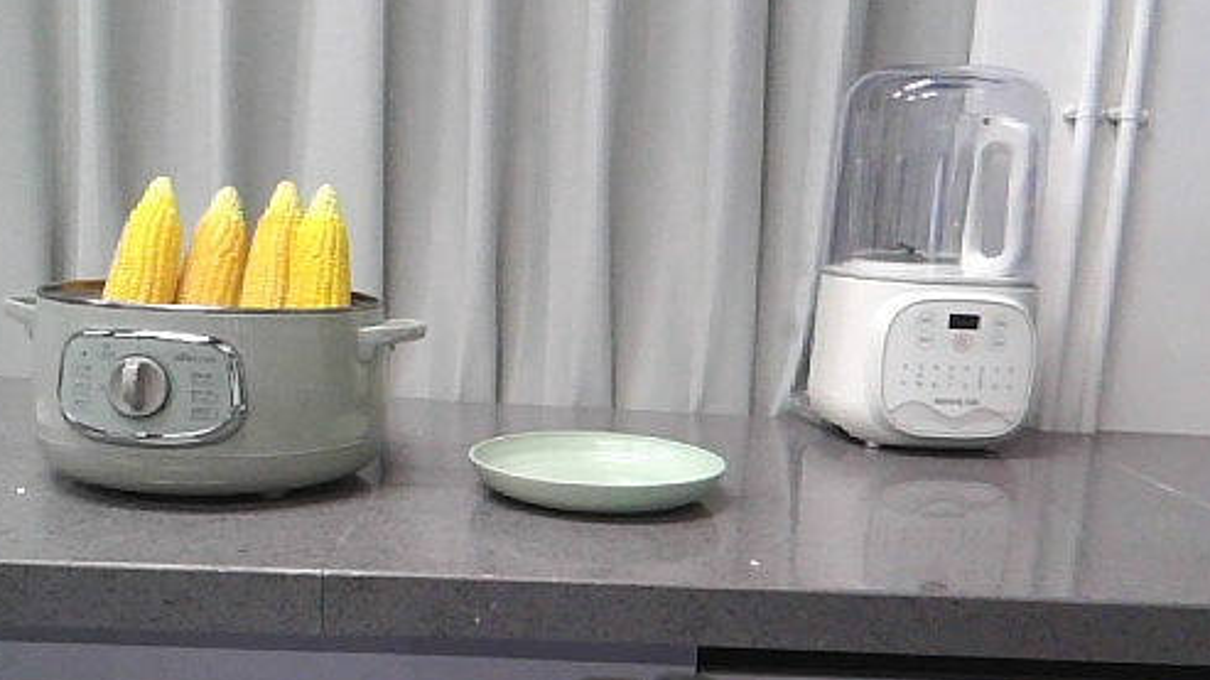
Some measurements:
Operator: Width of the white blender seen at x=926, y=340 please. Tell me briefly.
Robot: Probably around 192 millimeters.
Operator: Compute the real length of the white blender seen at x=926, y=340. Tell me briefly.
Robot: Looks like 366 millimeters.
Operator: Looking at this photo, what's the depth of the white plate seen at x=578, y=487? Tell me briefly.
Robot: Somewhere near 824 millimeters.
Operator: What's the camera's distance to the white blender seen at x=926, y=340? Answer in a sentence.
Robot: It's 1076 millimeters away.
